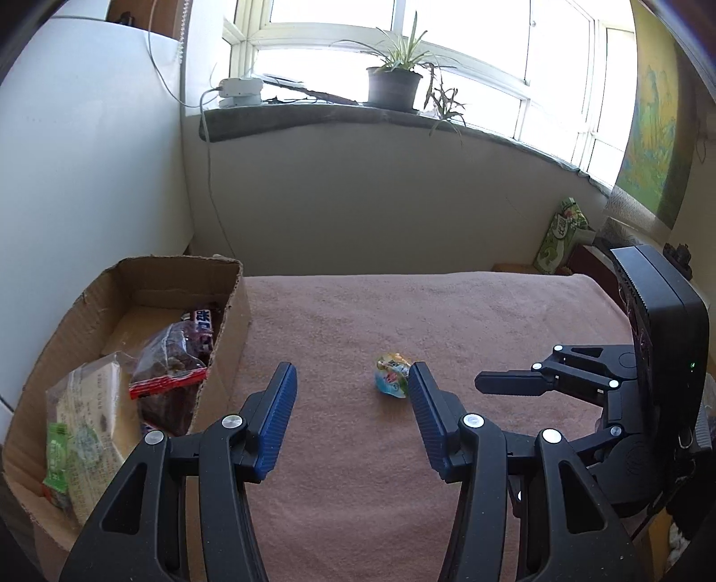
how far away is point x=187, y=144 from the camera in this shot
Reply in plain English.
From the lens, point x=187, y=144 is about 19.0 in away.

Judging from the image, how far is point x=343, y=368 from point x=328, y=293? Reply in plain English.
The 3D distance between point x=343, y=368 and point x=328, y=293 comes to 3.8 in.

In the actual world, point x=409, y=125 is how far from point x=489, y=157? Reply in plain English.
The distance of point x=409, y=125 from point x=489, y=157 is about 10.2 in.

hey which is further back, point x=343, y=368 or point x=489, y=157
Reply in plain English.
In this photo, of point x=343, y=368 and point x=489, y=157, the more distant one is point x=489, y=157.

